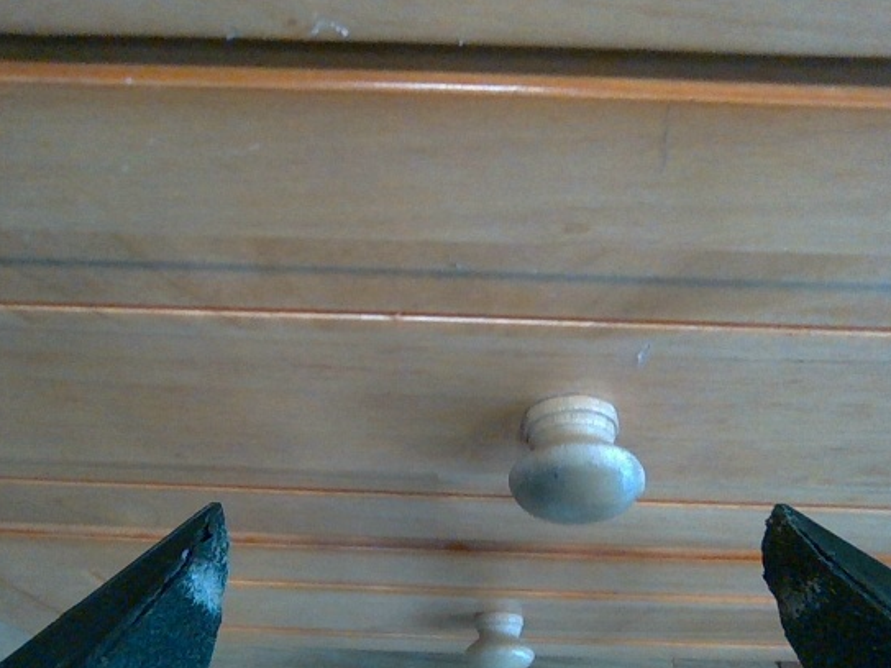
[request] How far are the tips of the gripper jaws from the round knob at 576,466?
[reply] Approximately 0.022 m
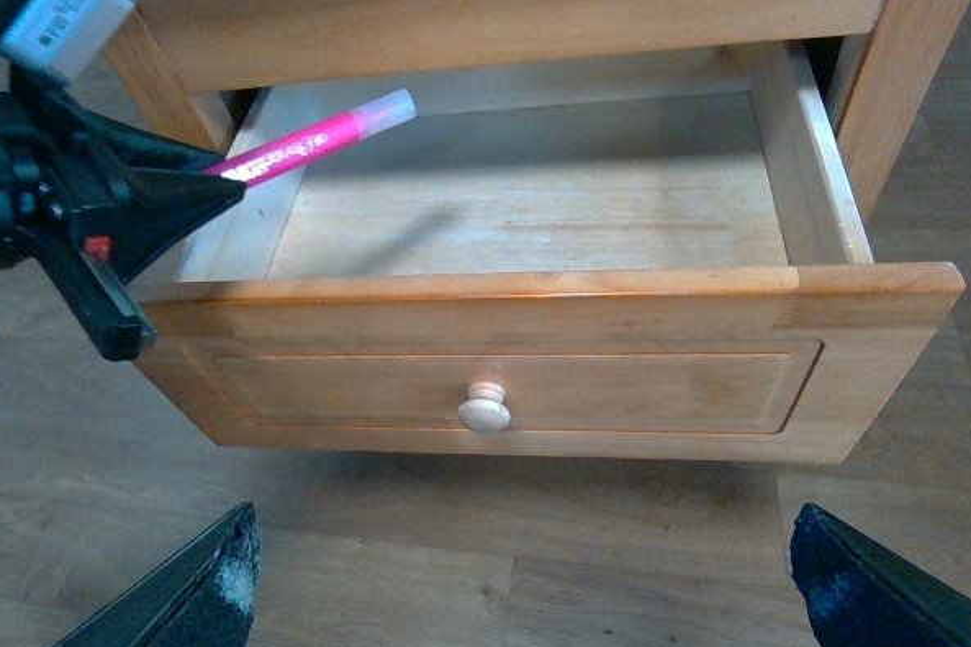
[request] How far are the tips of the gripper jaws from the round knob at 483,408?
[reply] Approximately 0.198 m
